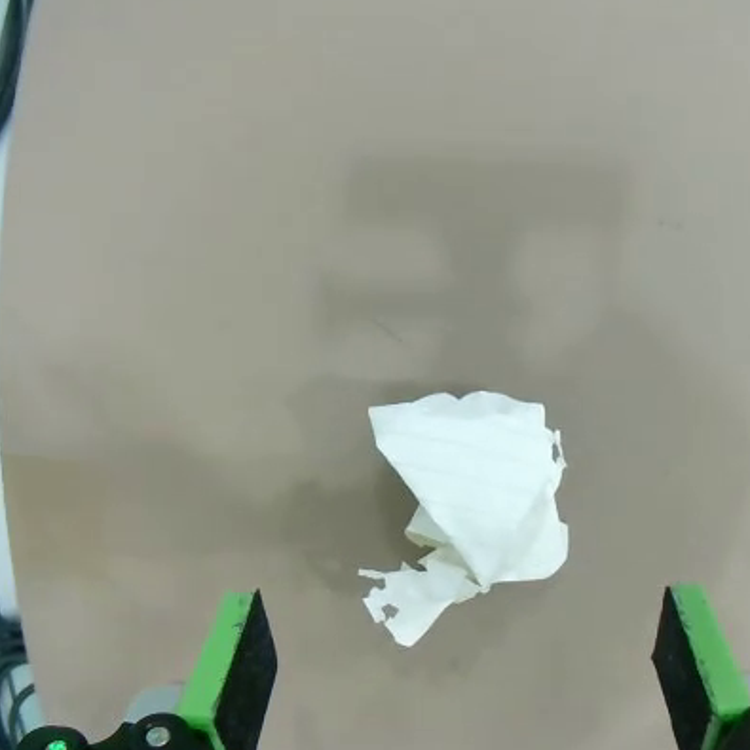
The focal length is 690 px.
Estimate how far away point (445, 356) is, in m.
0.190
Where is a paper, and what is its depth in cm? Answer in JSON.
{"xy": [477, 456], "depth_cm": 16.0}
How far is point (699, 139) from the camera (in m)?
0.182
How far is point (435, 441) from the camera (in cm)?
15.9
